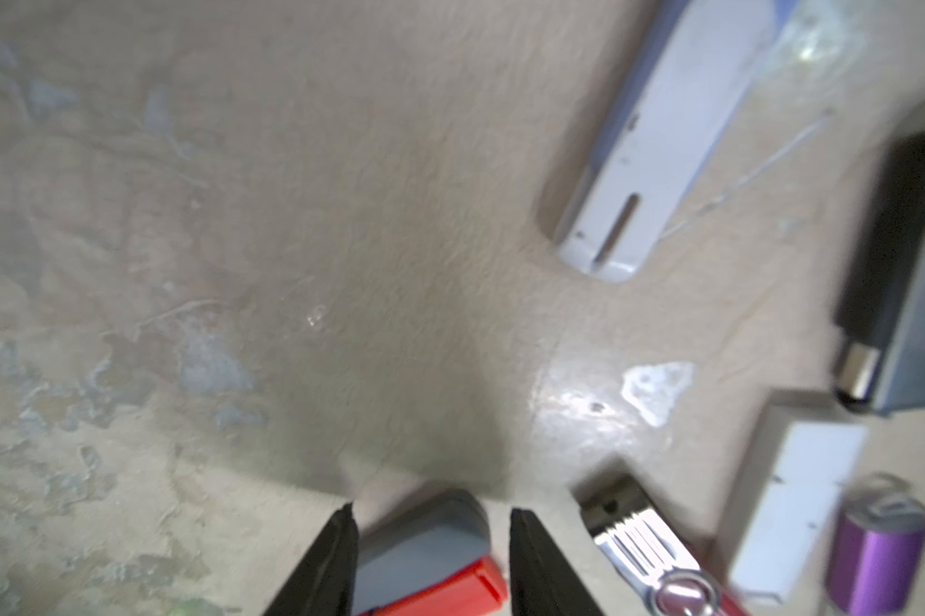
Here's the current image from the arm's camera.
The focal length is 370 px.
end effector tip to the red drive at (462, 599) distance: 2.6 cm
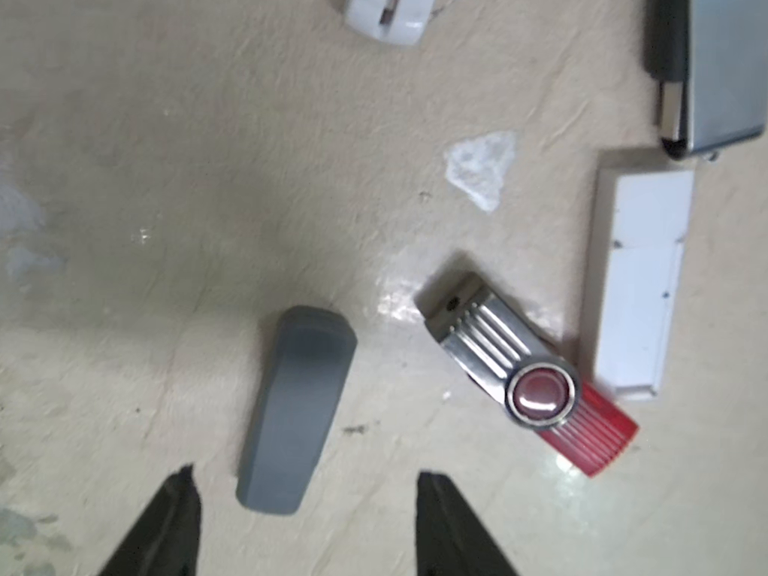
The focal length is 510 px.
end effector tip to the red drive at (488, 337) distance: 5.0 cm
